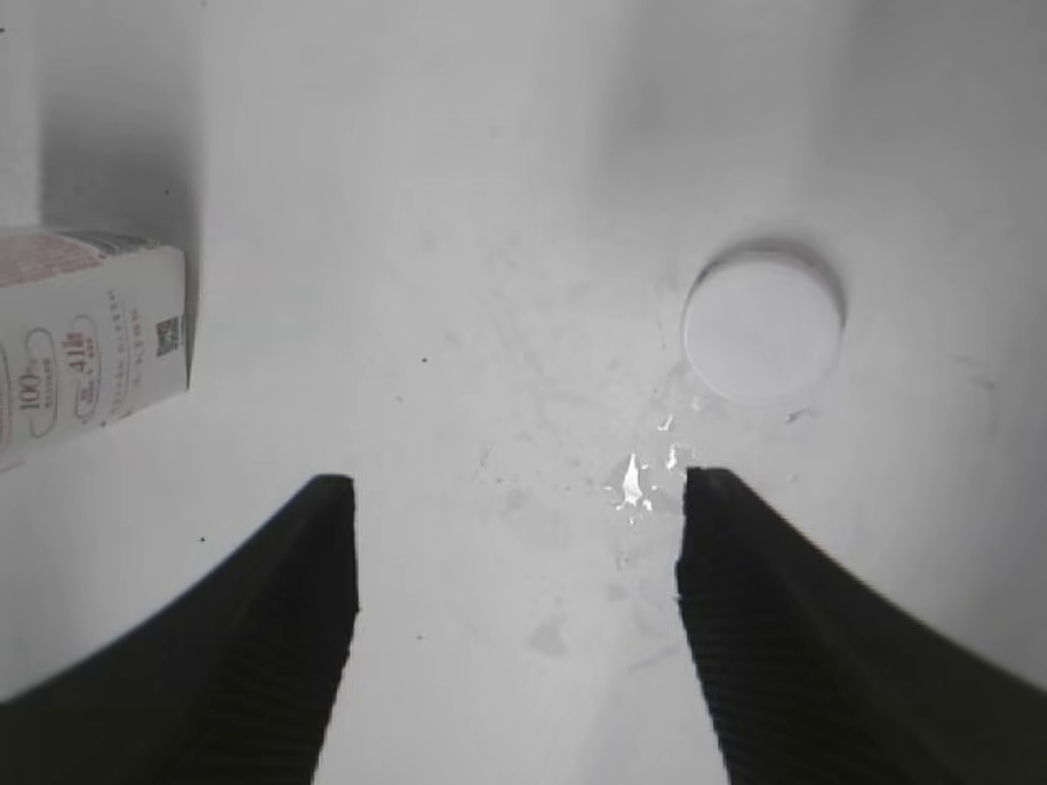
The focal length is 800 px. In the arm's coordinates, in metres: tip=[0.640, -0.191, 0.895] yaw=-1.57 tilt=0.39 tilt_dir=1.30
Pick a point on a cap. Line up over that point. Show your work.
Cap: at (761, 324)
Going straight down, the gripper lands at: (661, 332)
Gap right in the picture: about 0.027 m
Gap up in the picture: about 0.006 m
Picture right, in the arm's axes = (cos(yaw), sin(yaw)) = (cos(-1.57), sin(-1.57)) = (0.001, -1.000)
Picture up, in the arm's axes = (-sin(yaw), cos(yaw)) = (1.000, 0.001)
Move = gap right * picture right + gap up * picture up = 0.027 * (0.001, -1.000) + 0.006 * (1.000, 0.001) = (0.006, -0.027) m
Goal = tip + move = (0.640, -0.191) + (0.006, -0.027) = (0.646, -0.218) m
Distance to move = sqrt(0.006^2 + (-0.027)^2) = 0.028 m
Lined up before moving (within 0.02 m)? 0.028 >= 0.02, so no
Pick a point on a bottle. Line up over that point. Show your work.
Bottle: at (82, 337)
Going straight down, the gripper lands at: (661, 332)
Gap right in the picture: about -0.147 m
Gap up in the picture: about -0.001 m
Picture right, in the arm's axes = (cos(yaw), sin(yaw)) = (cos(-1.57), sin(-1.57)) = (0.001, -1.000)
Picture up, in the arm's axes = (-sin(yaw), cos(yaw)) = (1.000, 0.001)
Move = gap right * picture right + gap up * picture up = -0.147 * (0.001, -1.000) + (-0.001) * (1.000, 0.001) = (-0.001, 0.147) m
Goal = tip + move = (0.640, -0.191) + (-0.001, 0.147) = (0.639, -0.044) m
Distance to move = sqrt((-0.001)^2 + 0.147^2) = 0.147 m
Lined up before moving (within 0.02 m)? 0.147 >= 0.02, so no
